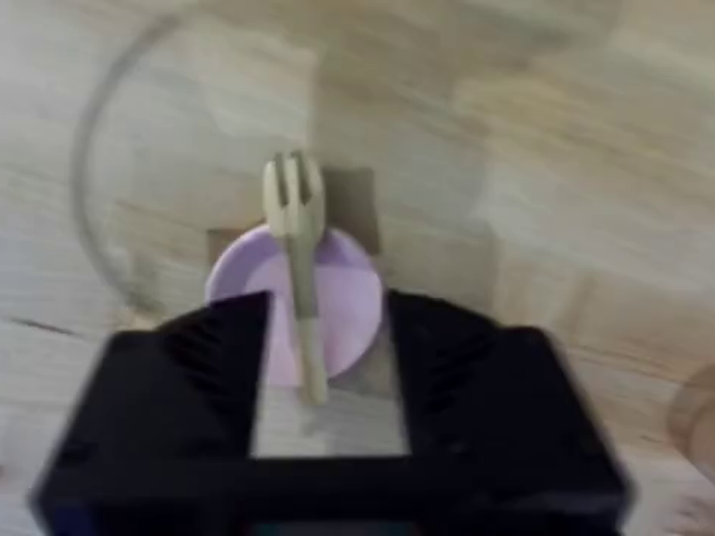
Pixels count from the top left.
I'd like to know the distance between the pink plate located at [353, 283] and the fork located at [298, 268]. Answer in inches. Roughly is fine.
=> 1
I'd like to know the distance between the surface at [55, 134] and the surface at [422, 174]. Answer in inches. Roughly is fine.
=> 6
I'd like to know the distance between the surface at [316, 244] and the surface at [17, 173]. Answer in inches. Roughly is fine.
=> 5
I'd like to know the distance between the surface at [694, 301] and the surface at [662, 457]. Answer in inches. Roughly is fine.
=> 4
Find the distance between the fork located at [298, 268] and the camera. Answer in inches. Roughly is fine.
=> 9
